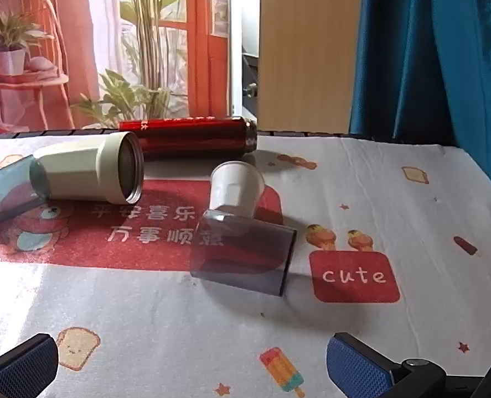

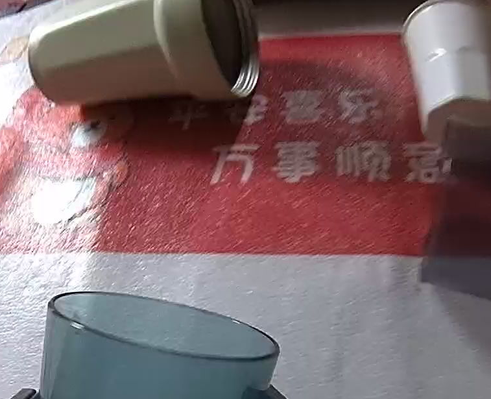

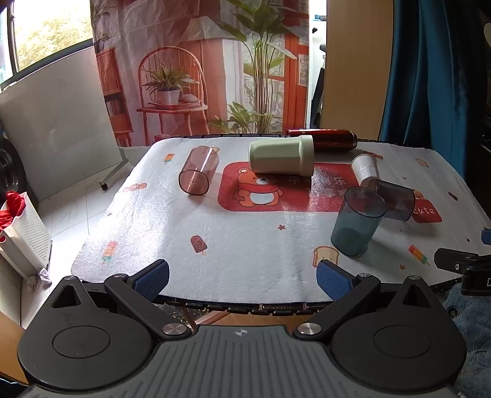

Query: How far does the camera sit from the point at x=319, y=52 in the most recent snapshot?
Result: 105.2cm
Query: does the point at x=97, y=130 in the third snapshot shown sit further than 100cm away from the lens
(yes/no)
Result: yes
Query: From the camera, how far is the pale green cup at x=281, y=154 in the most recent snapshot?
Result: 45.2cm
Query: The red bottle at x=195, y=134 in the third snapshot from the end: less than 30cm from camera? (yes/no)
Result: no
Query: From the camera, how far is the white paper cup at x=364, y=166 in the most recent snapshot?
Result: 43.3cm
